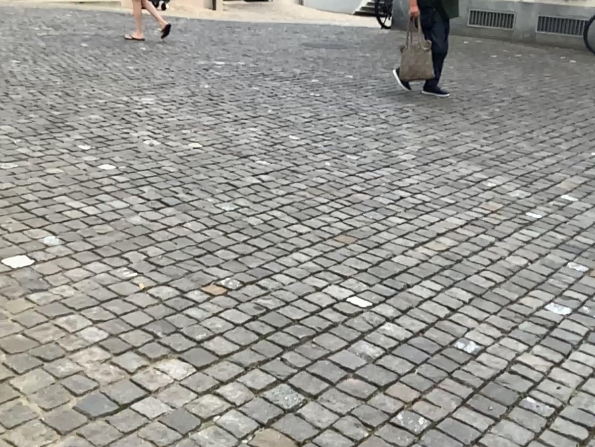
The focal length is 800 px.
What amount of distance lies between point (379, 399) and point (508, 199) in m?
2.65

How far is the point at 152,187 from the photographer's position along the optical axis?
4420 mm

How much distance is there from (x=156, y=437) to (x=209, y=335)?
2.11 feet

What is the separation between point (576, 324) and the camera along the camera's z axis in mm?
3374

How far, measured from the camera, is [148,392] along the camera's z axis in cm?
248

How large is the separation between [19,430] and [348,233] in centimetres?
217

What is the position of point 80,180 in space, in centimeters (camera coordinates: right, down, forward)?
(-121, -24, 441)

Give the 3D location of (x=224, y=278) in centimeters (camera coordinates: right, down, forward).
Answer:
(-31, 23, 336)

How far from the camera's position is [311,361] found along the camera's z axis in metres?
2.80

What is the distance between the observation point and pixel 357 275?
11.7ft

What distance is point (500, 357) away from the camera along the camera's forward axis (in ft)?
9.88

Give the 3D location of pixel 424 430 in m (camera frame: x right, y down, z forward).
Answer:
(0.39, 0.63, 2.50)

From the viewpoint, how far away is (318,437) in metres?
2.39

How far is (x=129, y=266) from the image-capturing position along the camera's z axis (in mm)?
3364

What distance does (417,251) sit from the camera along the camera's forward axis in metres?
3.92
